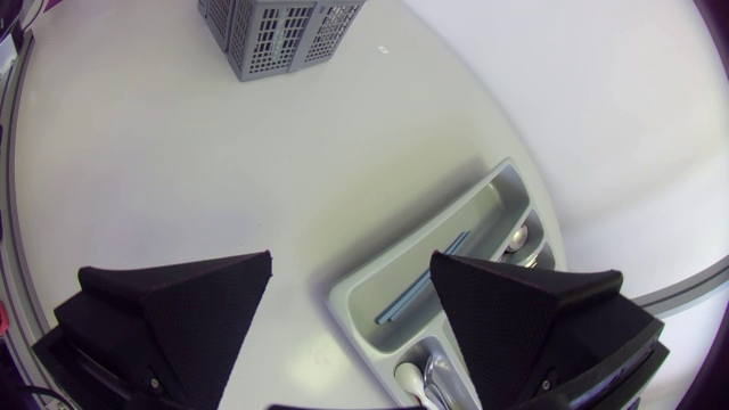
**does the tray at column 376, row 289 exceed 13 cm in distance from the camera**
Yes.

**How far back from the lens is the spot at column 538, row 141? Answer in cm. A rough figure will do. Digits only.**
54

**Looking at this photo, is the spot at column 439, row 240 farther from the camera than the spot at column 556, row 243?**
No.

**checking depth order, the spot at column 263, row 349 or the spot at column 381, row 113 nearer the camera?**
spot at column 263, row 349

